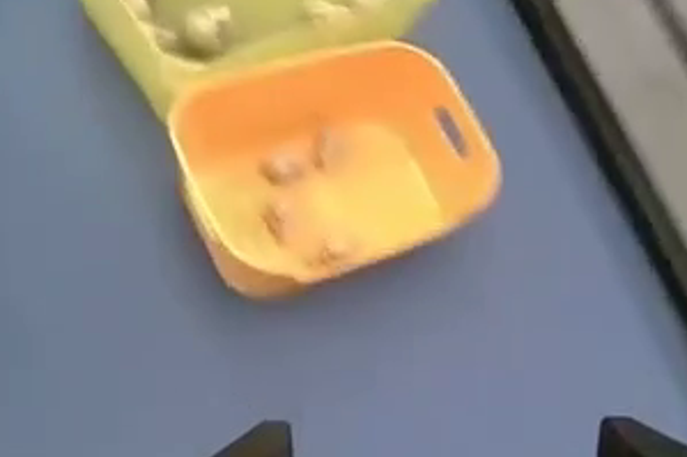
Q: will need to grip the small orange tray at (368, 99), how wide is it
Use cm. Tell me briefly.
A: Just about 11.2 cm.
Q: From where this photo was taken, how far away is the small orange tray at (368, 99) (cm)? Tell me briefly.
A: Approximately 42.8 cm.
